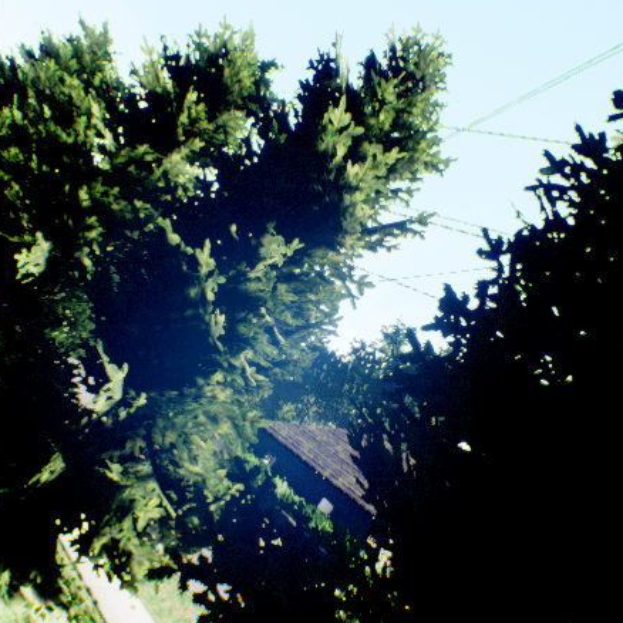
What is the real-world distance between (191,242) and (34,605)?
5.06 metres

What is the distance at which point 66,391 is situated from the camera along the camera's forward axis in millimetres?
5662

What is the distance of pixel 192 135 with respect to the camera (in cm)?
1130

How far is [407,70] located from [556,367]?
265 inches

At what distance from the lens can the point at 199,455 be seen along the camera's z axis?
21.5 feet

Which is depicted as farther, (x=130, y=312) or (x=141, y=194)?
(x=141, y=194)

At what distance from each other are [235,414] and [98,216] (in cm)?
650

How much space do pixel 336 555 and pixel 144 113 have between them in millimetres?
11275

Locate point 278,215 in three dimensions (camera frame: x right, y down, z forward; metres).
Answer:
(-0.55, -1.62, 7.79)

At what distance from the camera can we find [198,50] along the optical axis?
1144 centimetres

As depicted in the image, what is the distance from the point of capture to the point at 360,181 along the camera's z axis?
6879mm

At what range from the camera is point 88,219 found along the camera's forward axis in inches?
399

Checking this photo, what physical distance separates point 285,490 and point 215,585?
2243 centimetres

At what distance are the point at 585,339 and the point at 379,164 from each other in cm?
436

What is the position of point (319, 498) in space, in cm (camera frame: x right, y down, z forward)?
(50, 1085, 2594)

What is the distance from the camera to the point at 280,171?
7.07 meters

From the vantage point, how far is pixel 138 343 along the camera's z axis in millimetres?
6709

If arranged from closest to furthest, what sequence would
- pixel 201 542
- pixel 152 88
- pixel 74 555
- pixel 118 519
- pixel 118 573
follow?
pixel 201 542 → pixel 118 519 → pixel 118 573 → pixel 74 555 → pixel 152 88

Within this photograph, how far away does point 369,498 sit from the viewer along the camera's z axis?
161 inches

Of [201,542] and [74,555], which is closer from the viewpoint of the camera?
[201,542]

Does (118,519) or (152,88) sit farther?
(152,88)

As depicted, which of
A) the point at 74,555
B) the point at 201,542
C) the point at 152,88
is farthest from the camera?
the point at 152,88

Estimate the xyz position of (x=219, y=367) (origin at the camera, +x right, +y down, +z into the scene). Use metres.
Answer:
(-1.28, 0.80, 6.41)
